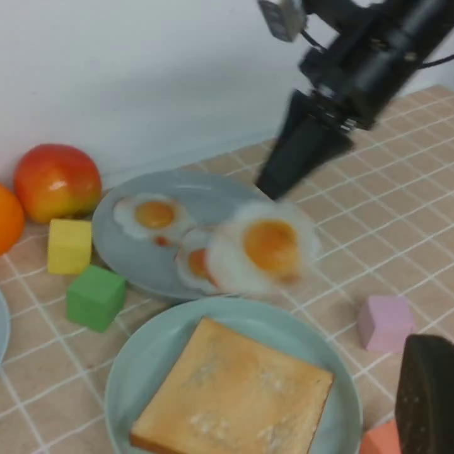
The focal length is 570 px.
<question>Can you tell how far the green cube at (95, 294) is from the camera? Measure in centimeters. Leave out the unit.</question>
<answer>45</answer>
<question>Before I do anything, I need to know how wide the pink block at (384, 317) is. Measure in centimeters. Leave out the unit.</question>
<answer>5</answer>
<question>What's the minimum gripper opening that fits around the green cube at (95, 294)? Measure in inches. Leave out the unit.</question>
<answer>2</answer>
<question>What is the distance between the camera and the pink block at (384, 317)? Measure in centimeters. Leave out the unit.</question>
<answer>48</answer>
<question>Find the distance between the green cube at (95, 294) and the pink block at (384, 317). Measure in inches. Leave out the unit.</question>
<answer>9</answer>
